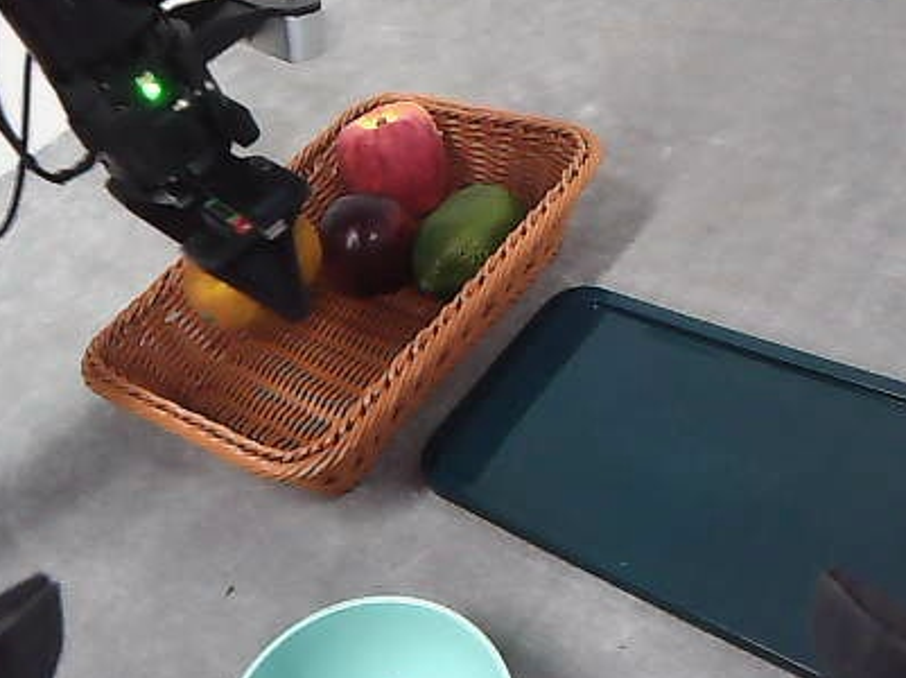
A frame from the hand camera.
The side offset from the fingertips to the dark teal tray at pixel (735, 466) works out to 14.4 cm to the right.
The z-distance from the camera to the dark teal tray is 49.1 cm.
